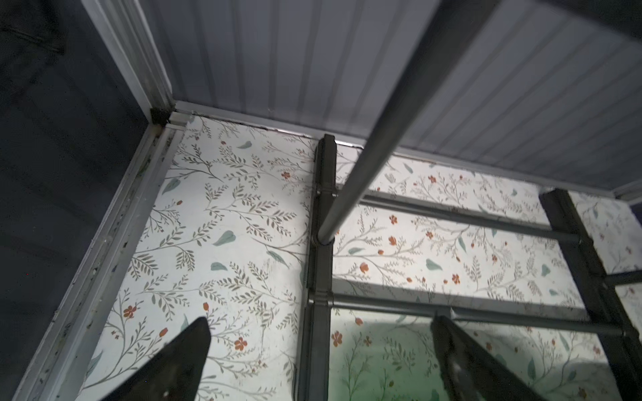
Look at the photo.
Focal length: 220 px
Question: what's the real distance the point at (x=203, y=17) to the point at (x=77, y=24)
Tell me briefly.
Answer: About 14.4 centimetres, straight-line.

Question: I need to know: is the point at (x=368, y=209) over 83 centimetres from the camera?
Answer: No

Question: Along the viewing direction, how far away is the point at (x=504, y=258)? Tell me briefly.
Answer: Estimated at 43.6 centimetres.

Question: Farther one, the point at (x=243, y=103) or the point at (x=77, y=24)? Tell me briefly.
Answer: The point at (x=243, y=103), I'd say.

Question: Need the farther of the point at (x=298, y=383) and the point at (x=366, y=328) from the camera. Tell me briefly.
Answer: The point at (x=366, y=328) is farther.

